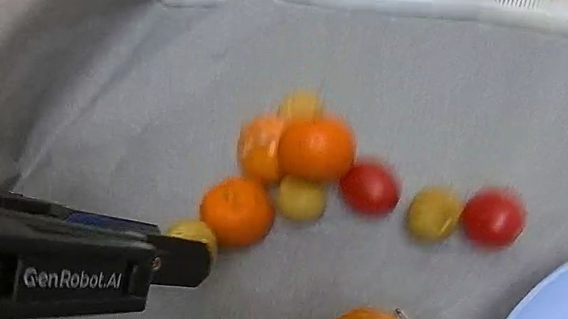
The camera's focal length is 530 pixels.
Input: Splitting the picture with one vertical line so the small yellow fruit seen at <299, 199> and the red fruit seen at <495, 212> land on different sides, which side gets the small yellow fruit seen at <299, 199>: left or right?
Output: Left
Input: If this photo were rotated 90 degrees counterclockwise, would the small yellow fruit seen at <299, 199> be below or above the red fruit seen at <495, 212>?
Output: Below
